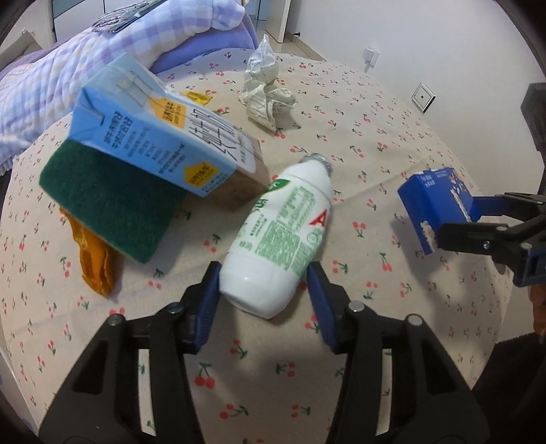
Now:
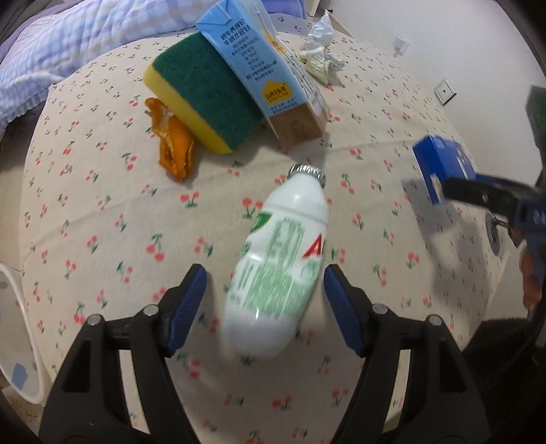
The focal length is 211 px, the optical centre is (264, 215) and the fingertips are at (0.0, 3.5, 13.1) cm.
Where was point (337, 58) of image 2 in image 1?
[285, 94]
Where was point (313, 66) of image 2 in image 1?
[254, 112]
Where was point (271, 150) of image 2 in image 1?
[196, 248]
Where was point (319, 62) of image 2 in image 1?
[260, 105]
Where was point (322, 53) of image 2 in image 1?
[263, 93]
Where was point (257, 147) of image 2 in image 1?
[179, 247]
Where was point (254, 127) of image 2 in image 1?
[168, 226]
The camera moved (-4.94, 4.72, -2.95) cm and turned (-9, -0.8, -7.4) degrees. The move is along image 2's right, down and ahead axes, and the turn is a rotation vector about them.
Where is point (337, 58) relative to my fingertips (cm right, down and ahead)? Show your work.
In image 1: (285, 94)
Lens distortion: too large to triangulate
Depth ~ 19.2 cm
Right of the camera ~ 8.9 cm
Down from the camera ~ -19.1 cm
From the fingertips = (right, down, depth) - fingertips = (8.9, -19.1, 19.2) - (0.0, 3.5, 13.1) = (8.9, -22.6, 6.1) cm
Between the fingers? no
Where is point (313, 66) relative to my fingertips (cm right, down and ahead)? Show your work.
In image 1: (254, 112)
Lens distortion: too large to triangulate
Depth ~ 19.7 cm
Right of the camera ~ 5.6 cm
Down from the camera ~ -17.4 cm
From the fingertips = (right, down, depth) - fingertips = (5.6, -17.4, 19.7) - (0.0, 3.5, 13.1) = (5.6, -20.9, 6.6) cm
Between the fingers? no
